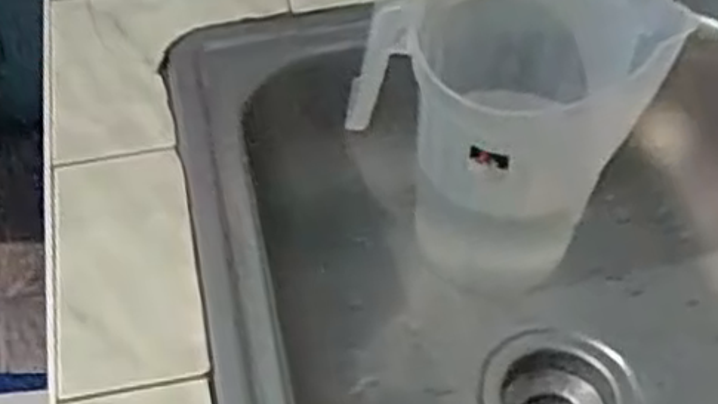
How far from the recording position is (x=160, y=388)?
608mm

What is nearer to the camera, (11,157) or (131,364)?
(131,364)

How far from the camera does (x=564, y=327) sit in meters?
0.793

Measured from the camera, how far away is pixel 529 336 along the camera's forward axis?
789mm

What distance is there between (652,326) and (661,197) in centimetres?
12.5

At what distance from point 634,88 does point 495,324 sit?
0.224 metres

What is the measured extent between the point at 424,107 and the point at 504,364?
0.707 feet

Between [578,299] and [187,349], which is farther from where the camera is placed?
[578,299]

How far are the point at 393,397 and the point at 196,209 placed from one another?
0.199 metres

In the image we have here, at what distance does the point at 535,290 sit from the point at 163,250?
30.4cm

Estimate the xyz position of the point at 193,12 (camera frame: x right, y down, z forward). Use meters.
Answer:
(-0.135, -0.153, 0.831)

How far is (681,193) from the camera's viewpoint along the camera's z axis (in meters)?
0.854

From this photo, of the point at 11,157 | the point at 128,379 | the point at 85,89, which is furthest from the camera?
the point at 11,157

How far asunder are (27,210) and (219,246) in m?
1.006

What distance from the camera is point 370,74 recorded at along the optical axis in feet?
2.362

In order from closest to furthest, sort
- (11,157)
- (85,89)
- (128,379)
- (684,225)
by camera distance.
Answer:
(128,379) < (85,89) < (684,225) < (11,157)

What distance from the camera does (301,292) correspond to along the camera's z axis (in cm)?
80.1

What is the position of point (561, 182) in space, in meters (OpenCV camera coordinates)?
(0.137, -0.013, 0.702)

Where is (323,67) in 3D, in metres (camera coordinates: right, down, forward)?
(-0.028, -0.106, 0.815)

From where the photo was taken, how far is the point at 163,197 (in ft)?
2.332

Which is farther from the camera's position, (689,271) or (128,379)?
(689,271)

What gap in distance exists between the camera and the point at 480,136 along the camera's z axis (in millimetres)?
659

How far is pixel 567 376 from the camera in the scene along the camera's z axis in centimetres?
79.5
